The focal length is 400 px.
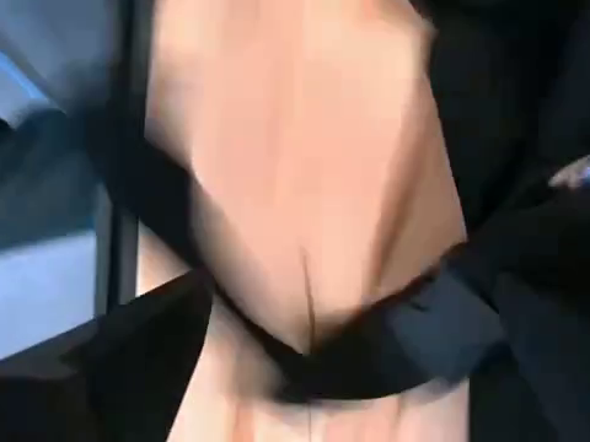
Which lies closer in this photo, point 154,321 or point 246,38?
point 154,321

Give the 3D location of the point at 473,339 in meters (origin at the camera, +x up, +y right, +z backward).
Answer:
(-0.040, 0.060, -0.130)

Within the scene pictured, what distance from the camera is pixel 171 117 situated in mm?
153

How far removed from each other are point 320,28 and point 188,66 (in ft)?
0.163

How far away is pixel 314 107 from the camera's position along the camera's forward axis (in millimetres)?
144

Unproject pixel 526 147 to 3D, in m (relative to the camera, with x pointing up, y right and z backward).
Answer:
(0.025, 0.081, -0.133)

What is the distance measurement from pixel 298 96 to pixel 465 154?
0.063m

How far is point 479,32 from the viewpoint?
0.129 meters

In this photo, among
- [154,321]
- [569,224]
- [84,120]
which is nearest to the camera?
[154,321]

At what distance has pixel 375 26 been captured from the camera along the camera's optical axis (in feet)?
0.438

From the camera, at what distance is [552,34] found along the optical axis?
0.125m

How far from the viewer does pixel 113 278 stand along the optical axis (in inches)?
6.92

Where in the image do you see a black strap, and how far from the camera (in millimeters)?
(422, 325), 139 millimeters

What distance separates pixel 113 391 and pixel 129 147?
0.116 m

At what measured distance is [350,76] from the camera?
0.458 feet

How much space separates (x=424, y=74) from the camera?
0.445 feet

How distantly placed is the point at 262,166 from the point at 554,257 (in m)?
0.103

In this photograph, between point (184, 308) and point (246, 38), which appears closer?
point (184, 308)
